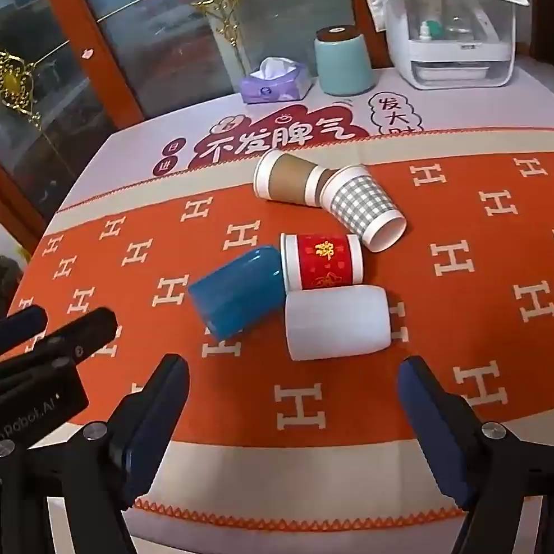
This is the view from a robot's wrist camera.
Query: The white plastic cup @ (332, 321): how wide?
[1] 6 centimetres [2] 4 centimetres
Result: 1
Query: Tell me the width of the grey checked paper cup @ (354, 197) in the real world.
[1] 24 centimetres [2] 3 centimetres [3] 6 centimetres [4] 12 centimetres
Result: 3
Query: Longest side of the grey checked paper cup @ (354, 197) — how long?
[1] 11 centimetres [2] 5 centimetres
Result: 1
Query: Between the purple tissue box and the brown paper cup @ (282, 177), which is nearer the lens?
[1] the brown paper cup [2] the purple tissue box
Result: 1
